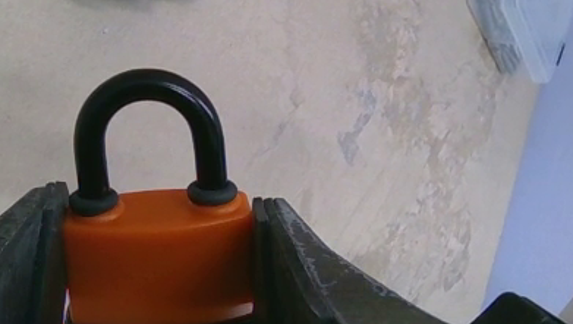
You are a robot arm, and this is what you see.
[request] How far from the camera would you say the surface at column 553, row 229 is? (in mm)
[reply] The depth is 771 mm.
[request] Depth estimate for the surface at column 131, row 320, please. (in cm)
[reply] Around 13.5 cm.
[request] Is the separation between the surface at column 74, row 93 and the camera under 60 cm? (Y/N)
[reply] Y
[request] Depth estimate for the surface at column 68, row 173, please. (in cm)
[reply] I'd estimate 28.7 cm.
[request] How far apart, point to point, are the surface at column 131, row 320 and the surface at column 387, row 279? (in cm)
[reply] 44.5 cm
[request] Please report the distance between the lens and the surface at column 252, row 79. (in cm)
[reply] 37.6 cm from the camera.
